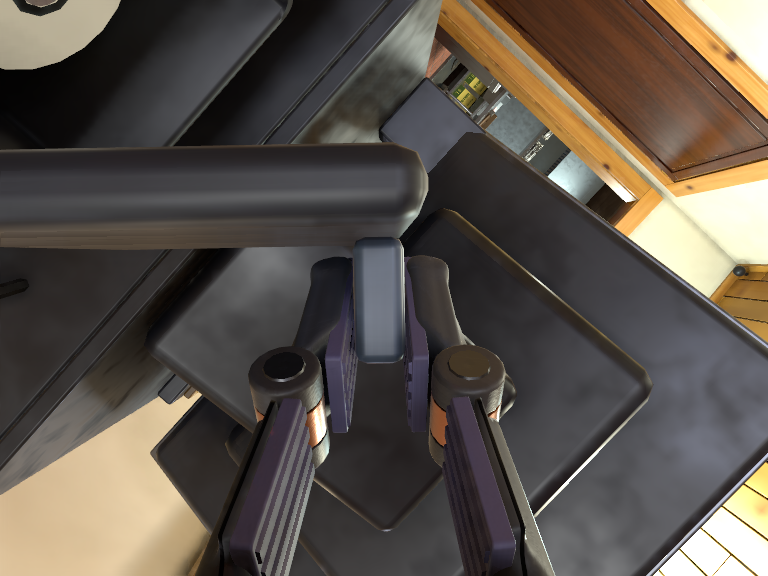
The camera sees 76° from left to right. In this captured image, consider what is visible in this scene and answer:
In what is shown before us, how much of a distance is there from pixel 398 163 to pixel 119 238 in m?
0.06

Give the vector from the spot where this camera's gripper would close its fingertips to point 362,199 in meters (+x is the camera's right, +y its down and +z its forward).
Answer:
(-0.002, -0.021, -0.068)

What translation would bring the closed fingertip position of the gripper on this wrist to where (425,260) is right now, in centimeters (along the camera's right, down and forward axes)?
(1.3, -1.7, 0.1)

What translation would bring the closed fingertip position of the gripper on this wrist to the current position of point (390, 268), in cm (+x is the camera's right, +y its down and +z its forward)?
(0.3, -1.4, -2.3)

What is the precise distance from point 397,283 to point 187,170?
0.188 ft

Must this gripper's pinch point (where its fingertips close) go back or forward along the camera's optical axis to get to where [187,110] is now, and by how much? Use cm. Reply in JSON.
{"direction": "forward", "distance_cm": 6.2}

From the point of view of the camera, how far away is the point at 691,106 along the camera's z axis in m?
2.12

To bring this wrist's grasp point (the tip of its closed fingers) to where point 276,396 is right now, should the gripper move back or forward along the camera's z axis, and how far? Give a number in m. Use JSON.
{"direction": "back", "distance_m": 0.040}

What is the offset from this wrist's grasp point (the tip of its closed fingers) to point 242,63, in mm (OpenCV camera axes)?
(-56, -99, 63)

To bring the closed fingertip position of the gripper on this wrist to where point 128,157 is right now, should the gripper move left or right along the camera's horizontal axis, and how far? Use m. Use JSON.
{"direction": "left", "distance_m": 0.034}

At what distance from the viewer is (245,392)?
283 millimetres

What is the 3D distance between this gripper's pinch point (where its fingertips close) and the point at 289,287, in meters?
0.15

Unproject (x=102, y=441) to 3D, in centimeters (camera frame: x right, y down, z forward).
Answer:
(-67.9, 37.0, 119.2)

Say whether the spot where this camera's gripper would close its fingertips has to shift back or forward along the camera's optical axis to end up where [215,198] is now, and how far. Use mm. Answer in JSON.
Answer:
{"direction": "back", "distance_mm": 68}

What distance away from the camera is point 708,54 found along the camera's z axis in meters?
1.84

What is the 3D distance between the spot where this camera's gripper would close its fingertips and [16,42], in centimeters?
12.9

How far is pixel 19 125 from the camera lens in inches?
7.81

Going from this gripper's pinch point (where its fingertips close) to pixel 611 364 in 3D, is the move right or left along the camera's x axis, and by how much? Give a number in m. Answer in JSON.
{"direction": "right", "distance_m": 0.149}

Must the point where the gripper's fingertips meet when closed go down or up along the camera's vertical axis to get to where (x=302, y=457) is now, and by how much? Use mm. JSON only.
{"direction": "down", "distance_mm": 24}

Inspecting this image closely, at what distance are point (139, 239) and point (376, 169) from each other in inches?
2.51
